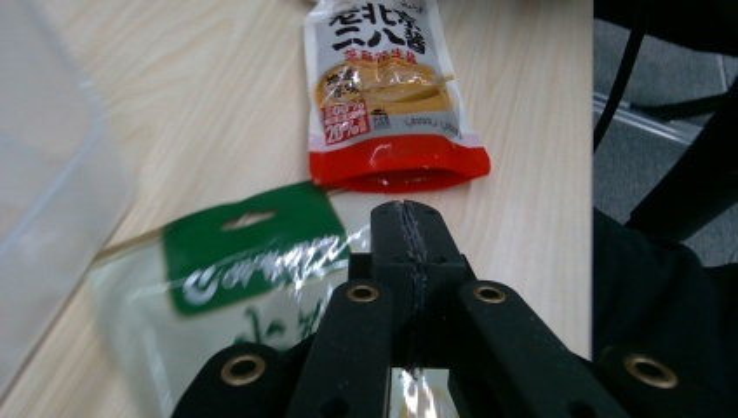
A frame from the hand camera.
| the green label near (253,246) longest dimension | 7.2 cm |
